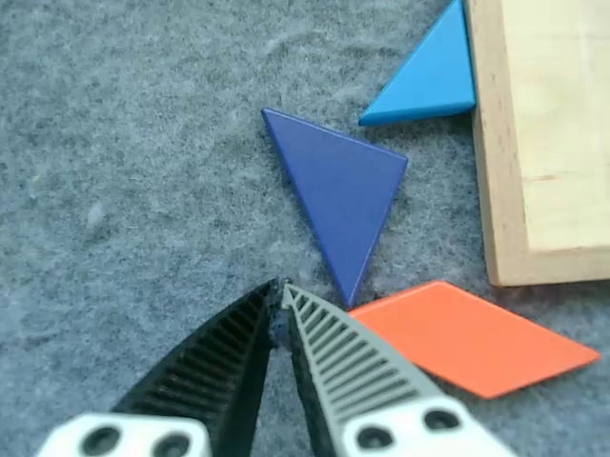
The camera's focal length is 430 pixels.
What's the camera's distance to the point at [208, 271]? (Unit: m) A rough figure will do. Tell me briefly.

About 0.14m from the camera.

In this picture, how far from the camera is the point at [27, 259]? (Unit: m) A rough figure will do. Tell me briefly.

It's 0.14m away.

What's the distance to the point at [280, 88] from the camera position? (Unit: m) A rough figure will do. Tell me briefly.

0.14m or so.

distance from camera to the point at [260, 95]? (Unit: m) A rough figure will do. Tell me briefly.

It's about 0.14m away.

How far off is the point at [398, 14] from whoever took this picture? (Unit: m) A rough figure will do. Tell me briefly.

Depth: 0.14m.

